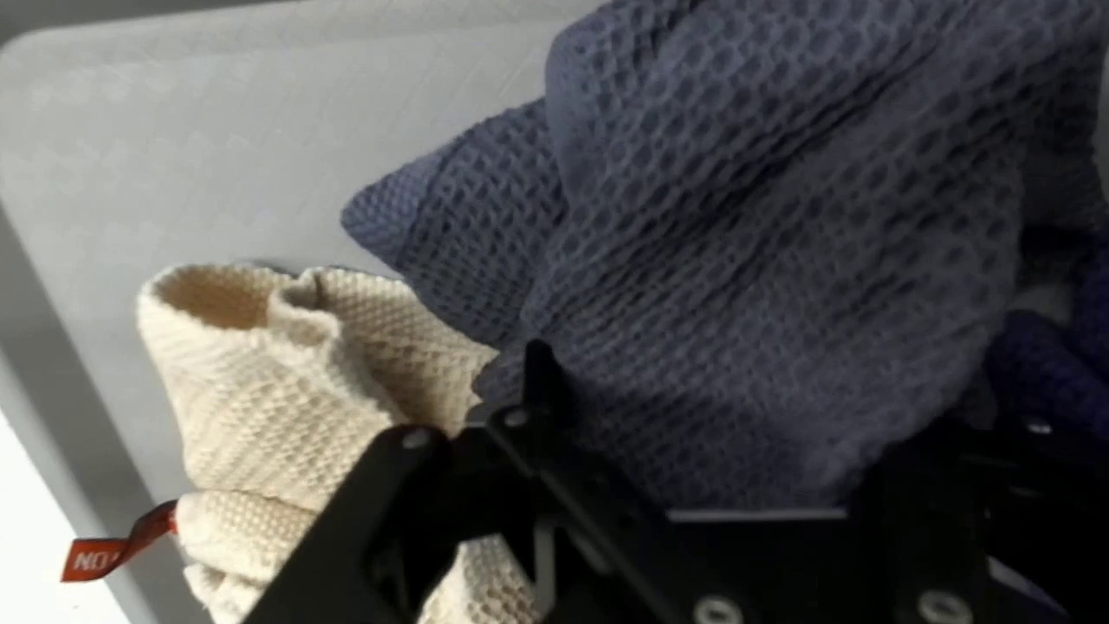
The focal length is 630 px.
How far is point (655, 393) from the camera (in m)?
0.124
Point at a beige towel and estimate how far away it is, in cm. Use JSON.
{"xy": [306, 360], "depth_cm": 14.3}
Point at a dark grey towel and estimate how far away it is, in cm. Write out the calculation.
Location: (737, 219)
Opposite edges: (374, 253), (1020, 253)
Size in the image = 1020 - 374 = 646 px
Physical size ~ 13.2 cm
Distance from the camera = focal length * physical size / size in the image = 630 * 13.2 / 646 = 12.9 cm
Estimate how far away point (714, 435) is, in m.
0.121
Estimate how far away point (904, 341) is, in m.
0.110
